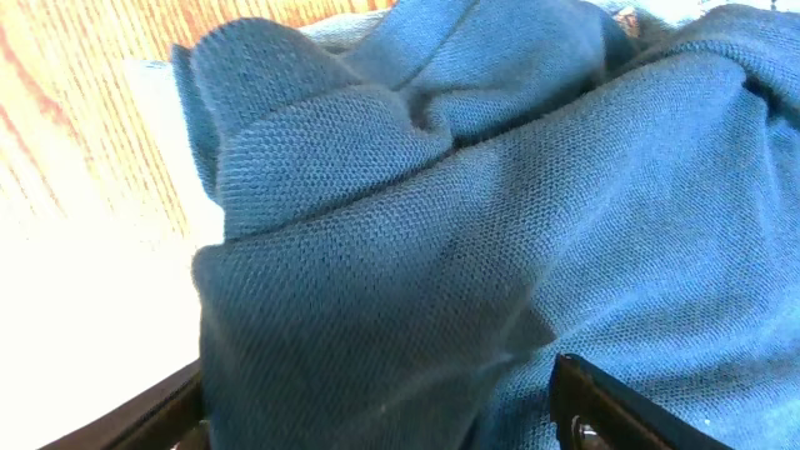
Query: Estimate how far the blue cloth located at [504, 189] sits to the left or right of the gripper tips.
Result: 1 inch to the right
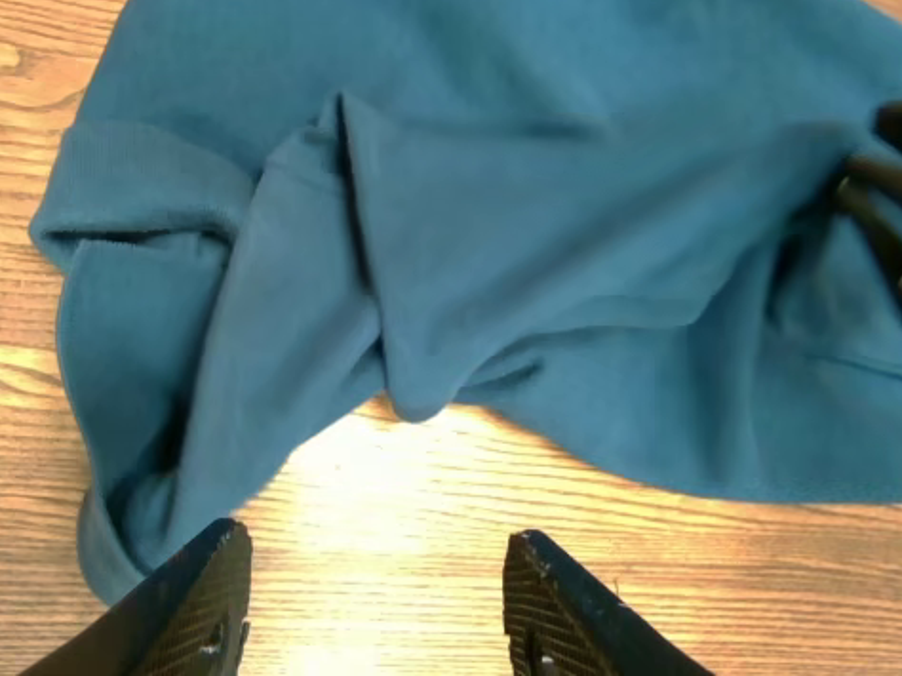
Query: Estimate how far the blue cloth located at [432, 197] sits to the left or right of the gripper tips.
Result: 1 inch to the right
